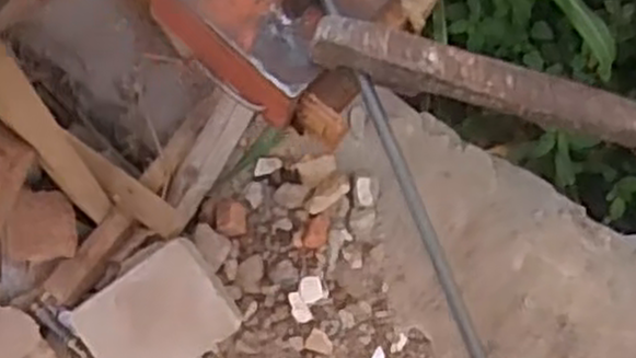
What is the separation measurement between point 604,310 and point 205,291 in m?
0.617

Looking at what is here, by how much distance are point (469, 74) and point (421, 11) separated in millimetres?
67

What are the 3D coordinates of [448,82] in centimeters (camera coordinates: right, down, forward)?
(5.1, -3.8, 34.1)

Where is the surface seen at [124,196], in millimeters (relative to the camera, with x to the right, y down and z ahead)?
(-271, 24, 1176)

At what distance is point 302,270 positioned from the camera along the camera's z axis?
4.267 ft

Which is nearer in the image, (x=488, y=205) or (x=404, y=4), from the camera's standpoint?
(x=404, y=4)

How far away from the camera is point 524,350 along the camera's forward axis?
4.416 ft

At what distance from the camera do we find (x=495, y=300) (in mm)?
1367

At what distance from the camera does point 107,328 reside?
4.024 feet

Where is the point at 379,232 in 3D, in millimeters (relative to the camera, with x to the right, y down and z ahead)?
(94, 83, 1332)

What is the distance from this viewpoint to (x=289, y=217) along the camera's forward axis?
51.76 inches

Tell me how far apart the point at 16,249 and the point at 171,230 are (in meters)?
0.222

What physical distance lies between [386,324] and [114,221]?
44.4 cm

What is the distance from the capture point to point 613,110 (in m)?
0.343

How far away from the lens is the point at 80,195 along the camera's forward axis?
1158 mm

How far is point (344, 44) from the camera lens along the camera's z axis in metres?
0.339

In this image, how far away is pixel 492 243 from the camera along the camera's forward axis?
1377 mm

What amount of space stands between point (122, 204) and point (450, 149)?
532 mm

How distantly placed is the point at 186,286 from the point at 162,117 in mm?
296
